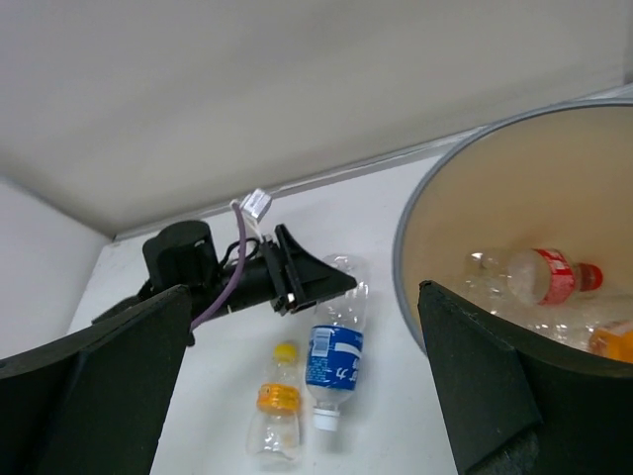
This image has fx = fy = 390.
Prompt: What's the along-axis gap between the gripper tips and the bottle seen at [334, 348]? Use a full sentence.
Response: The forward distance from the fingertips along the gripper's pointing direction to the bottle seen at [334, 348] is 12.6 cm.

Prompt: Does the cap seen at [326, 420] appear on the left or right relative to the tool tip? Use a full sentence.
Response: Relative to the gripper, the cap seen at [326, 420] is on the right.

Prompt: how far ahead of the gripper tips is the cap seen at [326, 420] along its axis
Use a full sentence.
Response: The axial distance from the jaws to the cap seen at [326, 420] is 5.4 cm.

Prompt: The gripper must shift which way to line up with the bottle seen at [334, 348], left or right? Use a full sentence.
Response: To reach the bottle seen at [334, 348], the hand has to go right.

